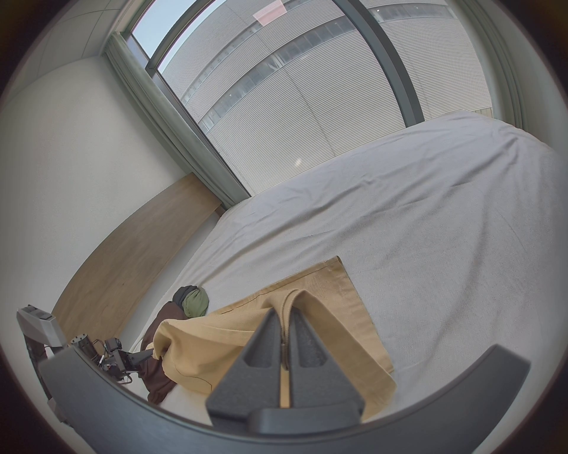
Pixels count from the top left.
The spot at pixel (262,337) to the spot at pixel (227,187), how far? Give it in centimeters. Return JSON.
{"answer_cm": 130.3}
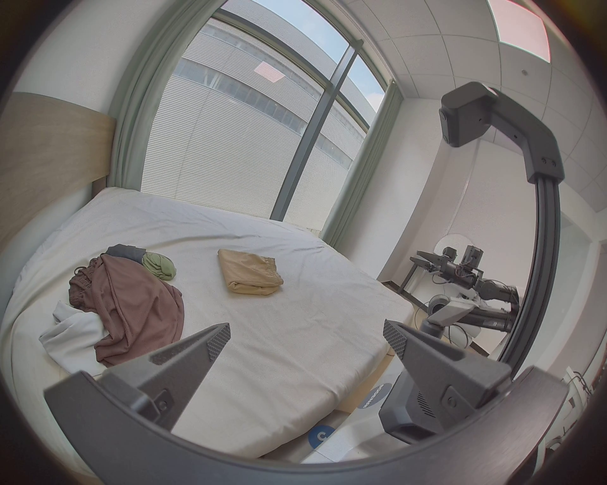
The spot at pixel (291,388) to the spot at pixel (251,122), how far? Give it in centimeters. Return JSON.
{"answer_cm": 176.5}
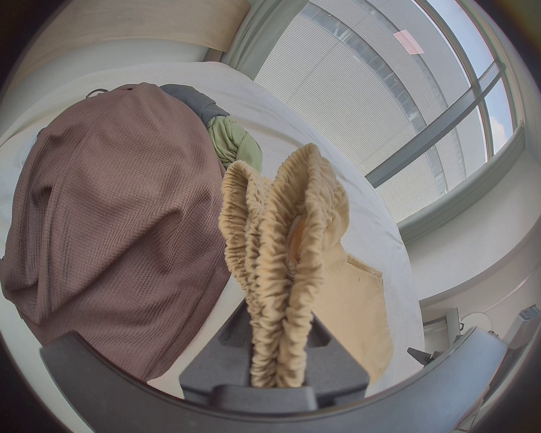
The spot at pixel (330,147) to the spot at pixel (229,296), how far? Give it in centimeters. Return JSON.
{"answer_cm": 92.5}
